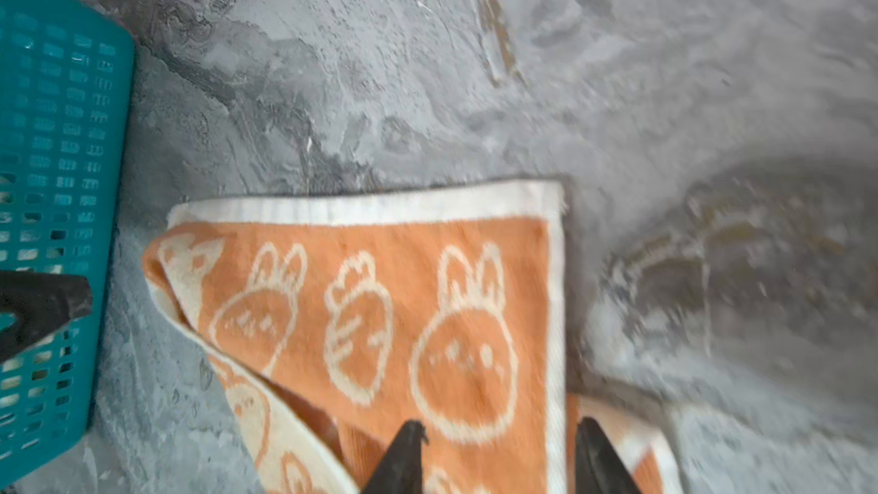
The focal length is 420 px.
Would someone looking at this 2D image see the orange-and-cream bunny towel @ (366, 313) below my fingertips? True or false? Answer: False.
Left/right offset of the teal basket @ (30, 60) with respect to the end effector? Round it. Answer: 27 cm left.
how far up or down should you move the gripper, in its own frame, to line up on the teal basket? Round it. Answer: 5 cm up.
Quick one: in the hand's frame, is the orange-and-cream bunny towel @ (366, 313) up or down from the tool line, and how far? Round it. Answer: 4 cm down.
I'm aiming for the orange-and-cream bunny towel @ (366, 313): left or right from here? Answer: Left.
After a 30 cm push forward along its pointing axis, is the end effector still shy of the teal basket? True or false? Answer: False.
